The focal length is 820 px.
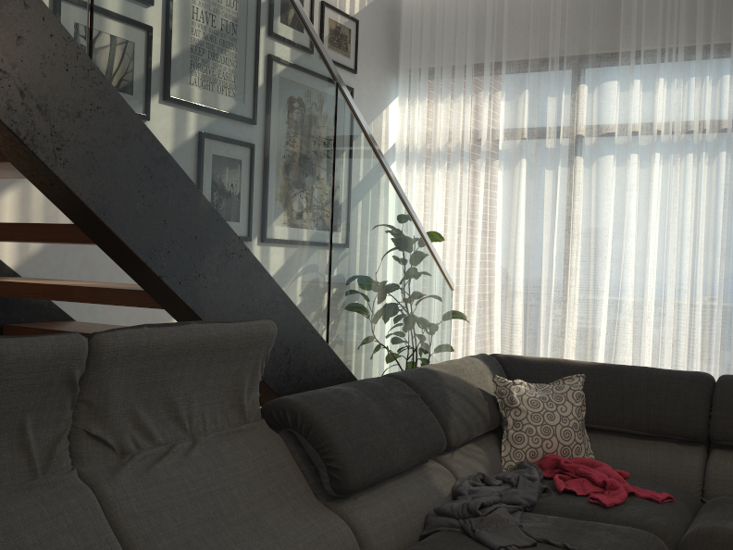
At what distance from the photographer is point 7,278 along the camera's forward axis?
9.57ft

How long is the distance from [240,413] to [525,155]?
3467mm

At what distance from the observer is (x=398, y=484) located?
2428 mm

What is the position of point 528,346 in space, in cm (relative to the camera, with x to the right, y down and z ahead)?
(101, 45, 511)

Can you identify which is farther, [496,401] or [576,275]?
[576,275]

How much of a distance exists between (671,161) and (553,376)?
202 cm

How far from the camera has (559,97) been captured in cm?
507

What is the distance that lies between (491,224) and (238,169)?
3115 mm

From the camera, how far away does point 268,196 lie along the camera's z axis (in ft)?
8.20

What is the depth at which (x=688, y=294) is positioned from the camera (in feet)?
14.9

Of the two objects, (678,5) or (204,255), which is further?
(678,5)

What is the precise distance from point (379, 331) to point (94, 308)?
47.5 inches

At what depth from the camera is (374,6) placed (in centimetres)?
531

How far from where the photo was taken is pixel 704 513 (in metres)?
2.57

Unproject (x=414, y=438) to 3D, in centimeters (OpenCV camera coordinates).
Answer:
(15, 50, 251)

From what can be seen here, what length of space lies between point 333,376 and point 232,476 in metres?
0.83

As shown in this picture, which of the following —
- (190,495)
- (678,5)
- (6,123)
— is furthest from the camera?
(678,5)

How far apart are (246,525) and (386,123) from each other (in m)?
3.97

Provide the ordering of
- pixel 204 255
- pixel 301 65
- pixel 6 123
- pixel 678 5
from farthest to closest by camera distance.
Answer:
1. pixel 678 5
2. pixel 301 65
3. pixel 204 255
4. pixel 6 123

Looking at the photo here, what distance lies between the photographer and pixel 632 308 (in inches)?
190

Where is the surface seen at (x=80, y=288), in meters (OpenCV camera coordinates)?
(-0.85, 0.04, 2.50)

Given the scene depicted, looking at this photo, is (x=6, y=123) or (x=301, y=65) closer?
(x=6, y=123)

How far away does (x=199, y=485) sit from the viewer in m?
1.89
